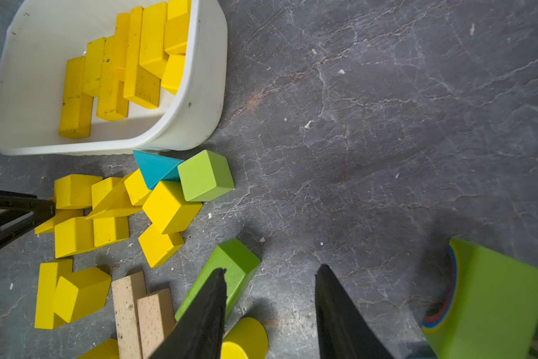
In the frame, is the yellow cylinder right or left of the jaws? Left.
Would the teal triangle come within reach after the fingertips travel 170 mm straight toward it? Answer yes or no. Yes.
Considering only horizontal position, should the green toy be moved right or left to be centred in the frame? Left.
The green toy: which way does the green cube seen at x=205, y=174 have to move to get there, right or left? Right.
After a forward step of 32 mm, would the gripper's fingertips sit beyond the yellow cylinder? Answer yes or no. Yes.
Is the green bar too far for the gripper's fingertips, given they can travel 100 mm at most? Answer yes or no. No.
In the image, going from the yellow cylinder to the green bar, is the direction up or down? Up.
